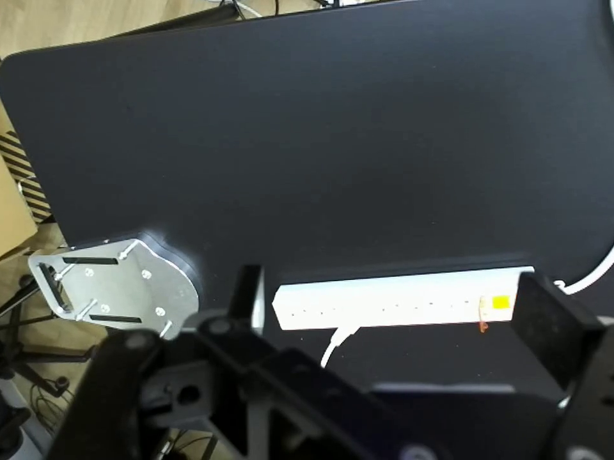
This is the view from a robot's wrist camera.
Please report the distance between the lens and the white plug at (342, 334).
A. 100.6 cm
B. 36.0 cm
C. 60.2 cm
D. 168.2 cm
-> C
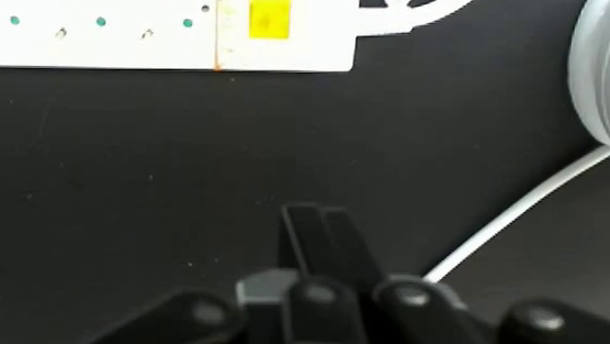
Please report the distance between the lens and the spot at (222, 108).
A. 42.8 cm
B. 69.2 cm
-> A
